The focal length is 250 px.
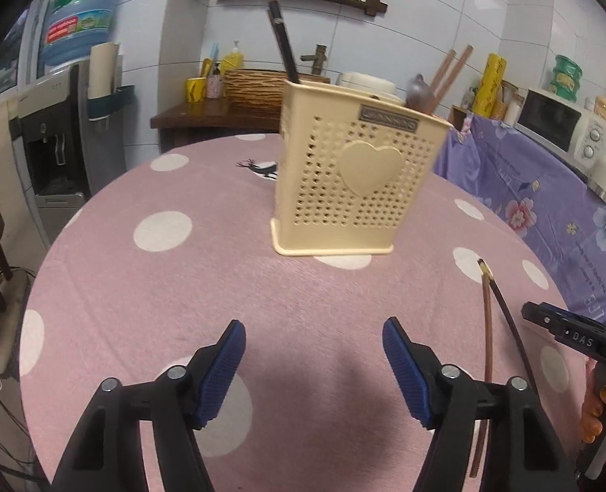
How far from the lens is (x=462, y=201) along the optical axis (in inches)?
17.61

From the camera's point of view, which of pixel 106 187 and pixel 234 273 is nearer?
pixel 234 273

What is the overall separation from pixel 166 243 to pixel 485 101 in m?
1.325

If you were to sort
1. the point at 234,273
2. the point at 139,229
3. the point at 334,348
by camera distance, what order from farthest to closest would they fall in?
the point at 139,229, the point at 234,273, the point at 334,348

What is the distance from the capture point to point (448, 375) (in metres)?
0.065

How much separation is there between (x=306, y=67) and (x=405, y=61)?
48.2 centimetres

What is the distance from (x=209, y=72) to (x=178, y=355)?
3.768ft

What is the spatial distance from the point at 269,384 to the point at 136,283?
144mm

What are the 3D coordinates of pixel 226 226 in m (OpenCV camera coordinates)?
(-0.083, -0.021, 0.266)

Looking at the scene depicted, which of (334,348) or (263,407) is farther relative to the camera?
(334,348)

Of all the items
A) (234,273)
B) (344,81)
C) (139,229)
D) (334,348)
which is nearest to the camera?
(334,348)

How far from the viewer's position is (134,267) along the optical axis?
20.1cm

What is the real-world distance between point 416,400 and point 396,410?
10.5cm

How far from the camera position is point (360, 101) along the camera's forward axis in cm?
15.4

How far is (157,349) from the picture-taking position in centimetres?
15.0

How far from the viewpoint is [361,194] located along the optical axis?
0.212 m

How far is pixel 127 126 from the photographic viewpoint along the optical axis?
0.692m

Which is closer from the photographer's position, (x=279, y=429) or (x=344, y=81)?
(x=279, y=429)

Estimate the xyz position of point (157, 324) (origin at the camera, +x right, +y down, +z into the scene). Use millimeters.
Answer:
(-112, 59, 165)

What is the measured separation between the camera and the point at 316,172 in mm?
193

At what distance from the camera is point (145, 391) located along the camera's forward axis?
0.200 feet

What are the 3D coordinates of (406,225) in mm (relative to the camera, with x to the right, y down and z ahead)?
(141, -29, 325)

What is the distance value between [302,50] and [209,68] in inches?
16.45
